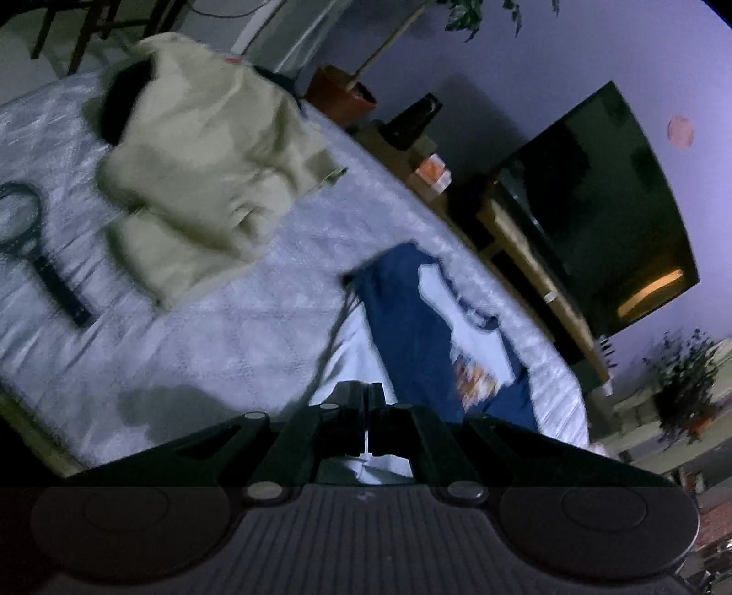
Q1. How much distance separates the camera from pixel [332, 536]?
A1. 4.6 cm

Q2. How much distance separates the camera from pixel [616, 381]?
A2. 201.9 cm

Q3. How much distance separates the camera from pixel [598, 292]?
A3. 136.2 cm

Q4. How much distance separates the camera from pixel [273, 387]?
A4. 26.1 cm

